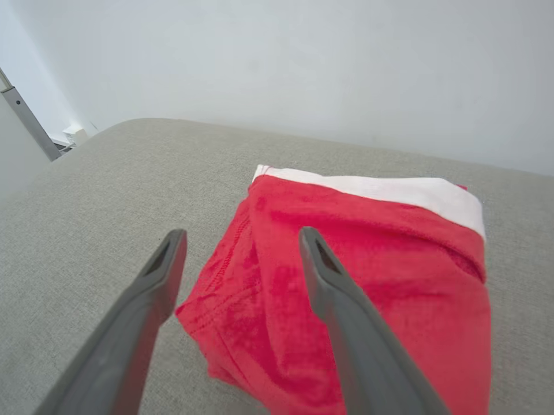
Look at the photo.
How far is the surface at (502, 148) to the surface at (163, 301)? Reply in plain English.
They're about 524 mm apart.
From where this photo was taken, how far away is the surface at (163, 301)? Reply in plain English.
I'd say 79 mm.
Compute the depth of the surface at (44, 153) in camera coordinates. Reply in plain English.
980 mm.
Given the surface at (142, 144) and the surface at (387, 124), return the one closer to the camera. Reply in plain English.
Pretty sure it's the surface at (142, 144).
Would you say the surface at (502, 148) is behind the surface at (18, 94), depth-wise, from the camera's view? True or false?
false
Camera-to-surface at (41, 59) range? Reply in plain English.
844 mm from the camera.
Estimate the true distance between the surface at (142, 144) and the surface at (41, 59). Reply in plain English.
Estimated: 783 mm.
